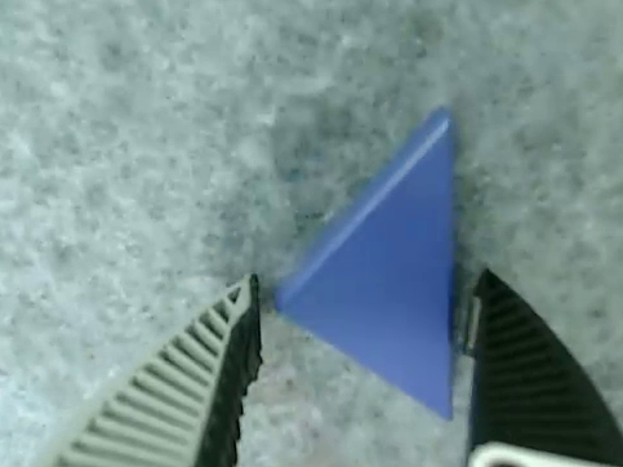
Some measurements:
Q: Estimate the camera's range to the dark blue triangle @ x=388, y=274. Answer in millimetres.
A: Around 112 millimetres.
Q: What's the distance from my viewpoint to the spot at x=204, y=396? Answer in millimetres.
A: Around 91 millimetres.
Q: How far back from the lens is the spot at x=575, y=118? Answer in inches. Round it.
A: Around 4 inches.
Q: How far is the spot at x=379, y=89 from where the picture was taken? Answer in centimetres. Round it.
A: Around 11 centimetres.
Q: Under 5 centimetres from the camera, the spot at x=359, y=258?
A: No.
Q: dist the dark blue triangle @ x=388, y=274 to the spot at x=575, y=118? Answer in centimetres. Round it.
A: Around 4 centimetres.
